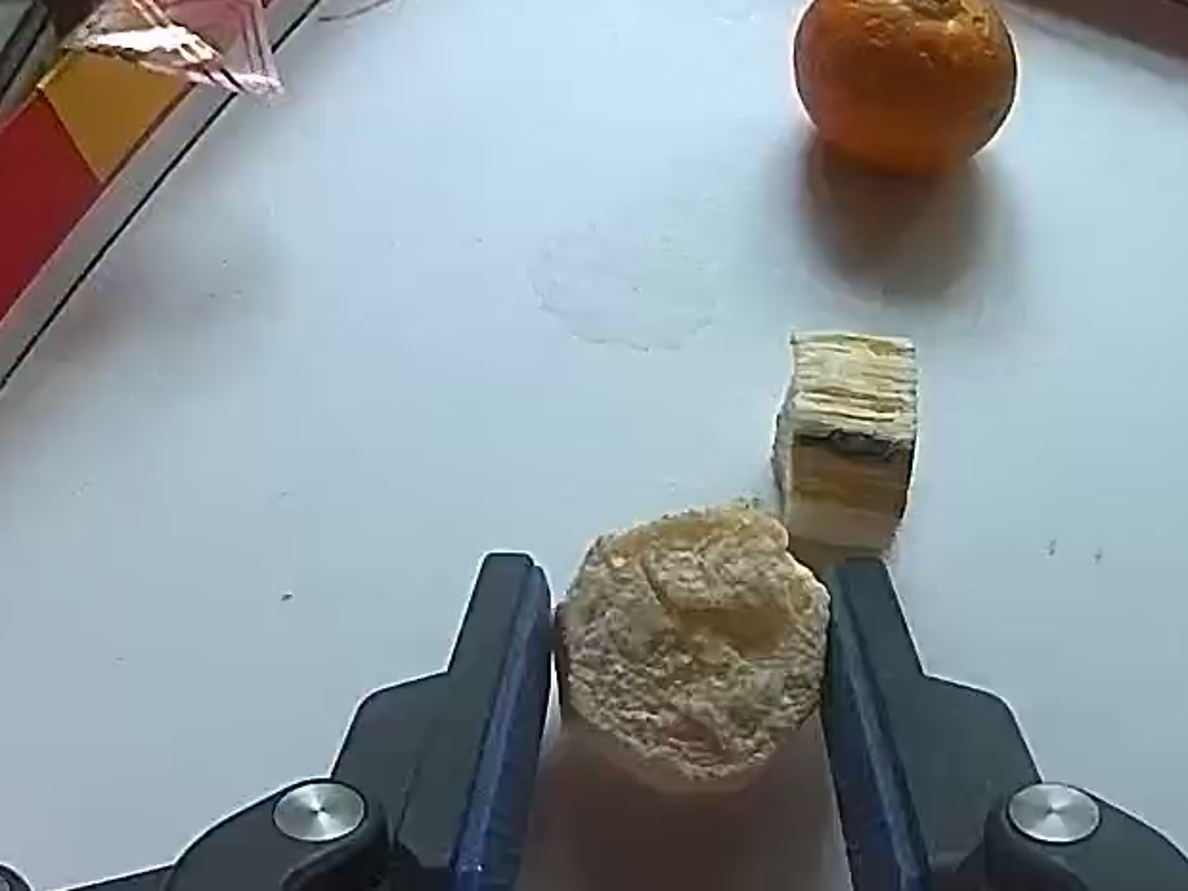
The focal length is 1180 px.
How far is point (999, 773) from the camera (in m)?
0.086
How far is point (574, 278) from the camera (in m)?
0.166
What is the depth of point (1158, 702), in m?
0.132
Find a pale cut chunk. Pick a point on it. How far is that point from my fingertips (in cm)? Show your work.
Where the fingertips would meet: at (676, 622), depth ≈ 13.1 cm
Pale cut chunk: at (687, 651), depth ≈ 11.2 cm
Ahead = object depth − fingertip depth = 11.2 − 13.1 = -1.9 cm
Right of the fingertips ≈ 0.1 cm
Down from the fingertips ≈ -0.2 cm
Total distance = √(ahead² + right² + down²) = √((-1.9)² + 0.1² + (-0.2)²) = 1.9 cm
